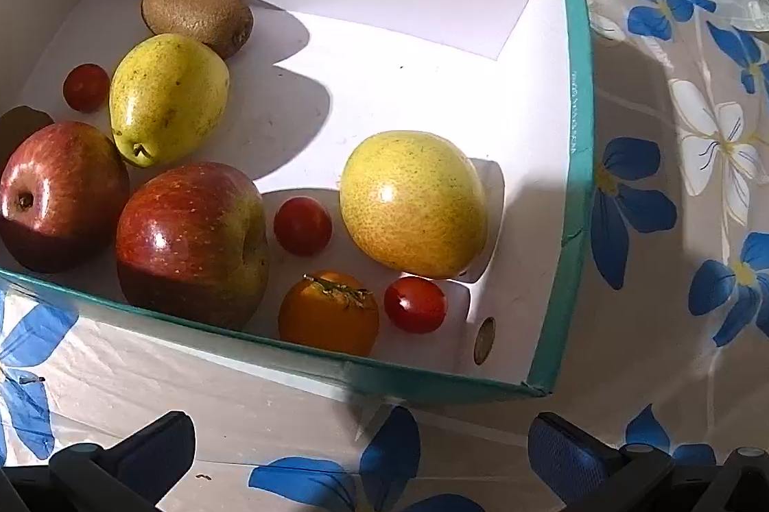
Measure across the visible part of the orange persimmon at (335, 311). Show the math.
True size ≈ 4.0 cm
Edge pixels: (282, 299), (379, 322)
Size in the image = √((379 − 282)² + (322 − 299)²) = 100 px
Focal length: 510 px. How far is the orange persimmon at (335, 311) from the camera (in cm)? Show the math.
Distance from the camera = focal length × true size / size in the image = 510 × 4.0 / 100 = 20.4 cm
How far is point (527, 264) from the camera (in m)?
0.173
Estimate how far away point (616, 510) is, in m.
0.065
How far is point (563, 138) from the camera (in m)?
0.162
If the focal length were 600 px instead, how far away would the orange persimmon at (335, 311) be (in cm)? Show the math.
Distance from the camera = focal length × true size / size in the image = 600 × 4.0 / 100 = 24.0 cm
